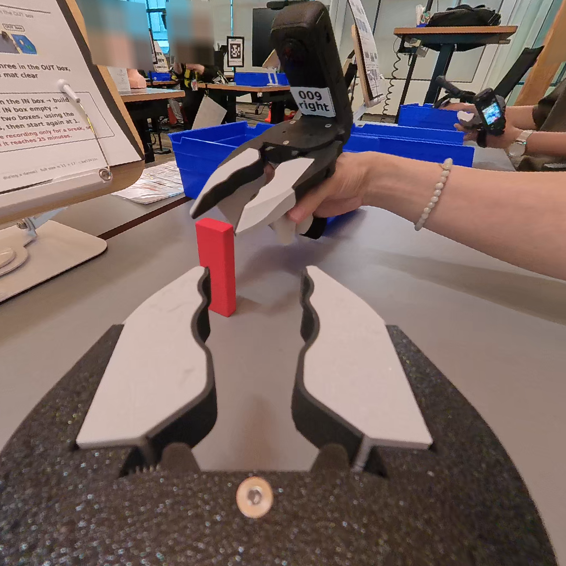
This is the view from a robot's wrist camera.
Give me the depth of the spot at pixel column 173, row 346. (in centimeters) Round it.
8 cm or so.
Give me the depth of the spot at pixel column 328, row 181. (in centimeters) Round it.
28 cm or so.
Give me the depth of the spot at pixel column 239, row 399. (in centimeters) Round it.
21 cm or so.
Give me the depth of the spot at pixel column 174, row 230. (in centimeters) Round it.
43 cm or so.
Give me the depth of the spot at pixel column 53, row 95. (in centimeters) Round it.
27 cm or so.
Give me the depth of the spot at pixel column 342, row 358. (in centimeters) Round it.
8 cm or so.
